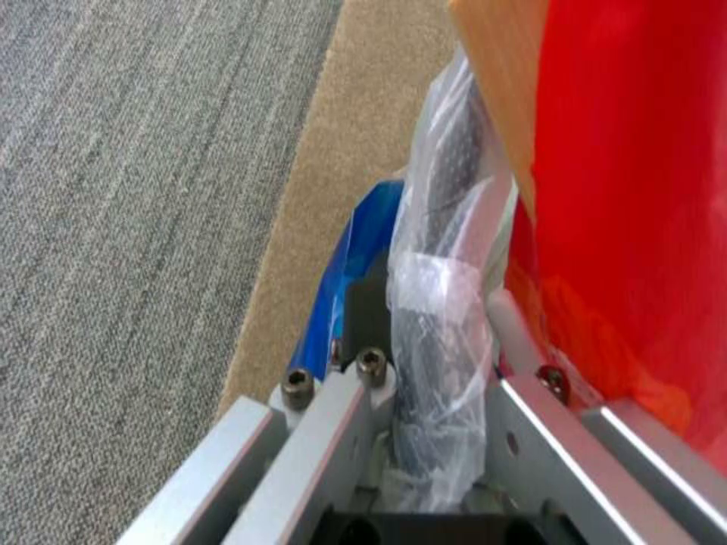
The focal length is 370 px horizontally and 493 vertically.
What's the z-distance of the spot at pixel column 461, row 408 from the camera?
Approximately 9.4 cm.
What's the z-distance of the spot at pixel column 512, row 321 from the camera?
Approximately 11.3 cm.
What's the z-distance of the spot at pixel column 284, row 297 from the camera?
Approximately 39.6 cm.
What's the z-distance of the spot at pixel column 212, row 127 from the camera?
Approximately 44.0 cm.
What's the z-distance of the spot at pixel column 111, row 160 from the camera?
Approximately 40.6 cm.
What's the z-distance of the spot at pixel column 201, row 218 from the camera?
Approximately 40.7 cm.
